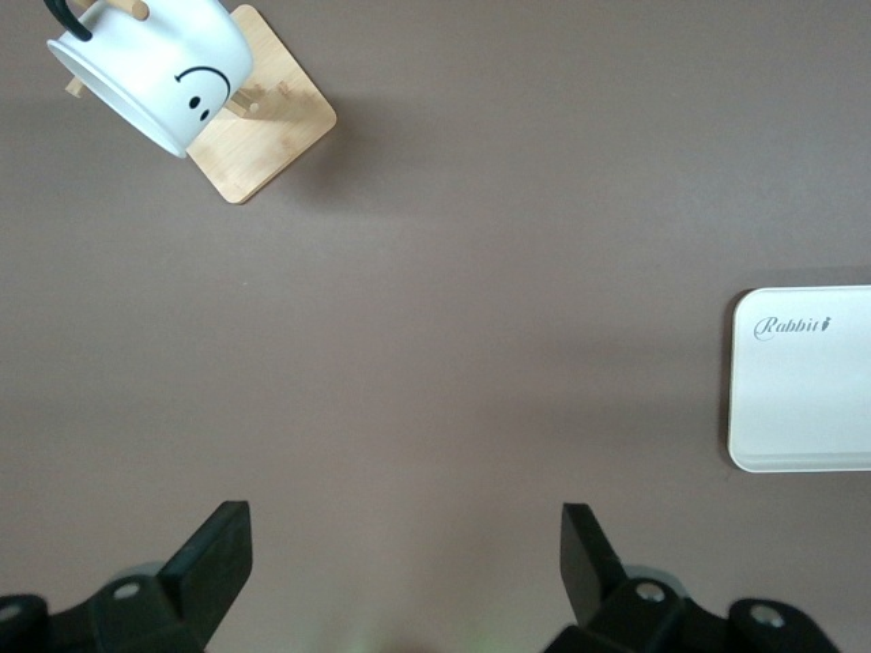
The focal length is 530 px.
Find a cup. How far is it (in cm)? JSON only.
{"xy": [153, 68], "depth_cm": 31.6}
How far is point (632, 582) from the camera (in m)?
0.108
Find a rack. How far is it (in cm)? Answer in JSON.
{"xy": [266, 129], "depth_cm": 59.2}
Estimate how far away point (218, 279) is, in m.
0.625
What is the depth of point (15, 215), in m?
0.622
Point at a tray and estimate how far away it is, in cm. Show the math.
Location: (803, 395)
Edges: (798, 287), (798, 471)
Size in the image = 471 - 287 = 184 px
Physical size ≈ 22.1 cm
Depth = focal length × physical size / size in the image = 530 × 22.1 / 184 = 63.7 cm
